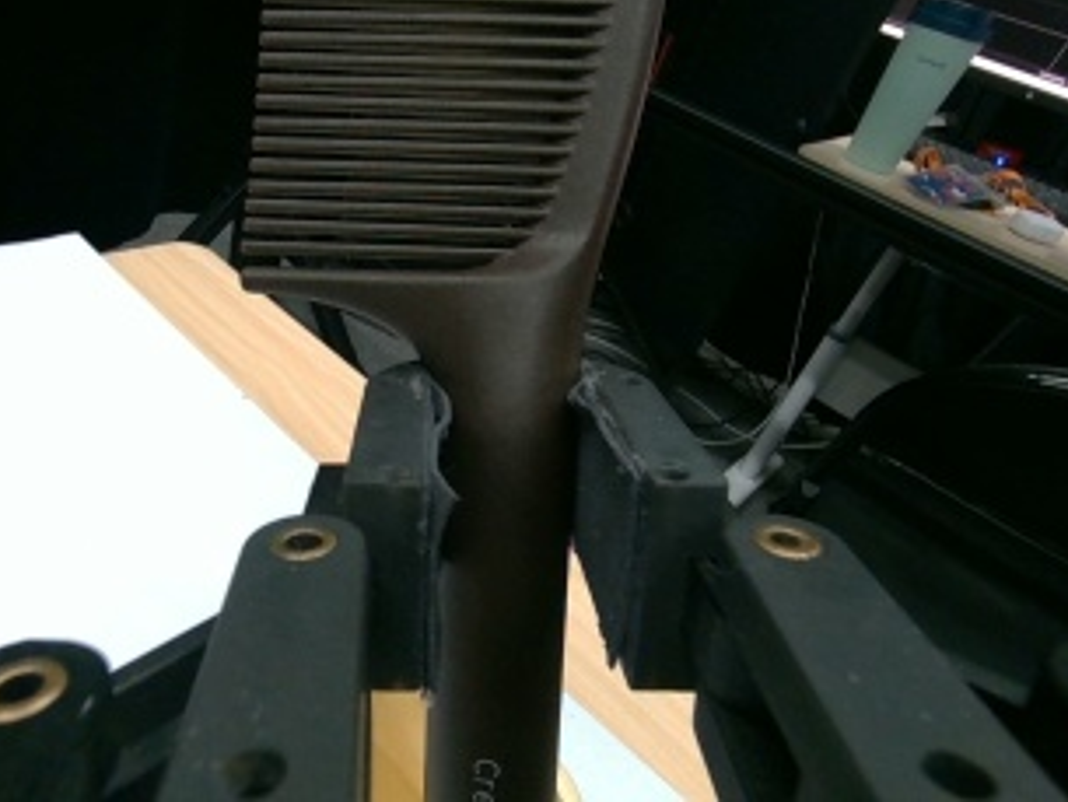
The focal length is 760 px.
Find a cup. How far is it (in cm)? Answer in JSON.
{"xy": [950, 26], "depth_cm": 88.9}
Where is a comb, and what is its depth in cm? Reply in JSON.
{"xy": [453, 75], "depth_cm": 7.8}
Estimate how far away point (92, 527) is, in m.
0.340
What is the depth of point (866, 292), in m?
1.332
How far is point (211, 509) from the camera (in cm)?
36.7
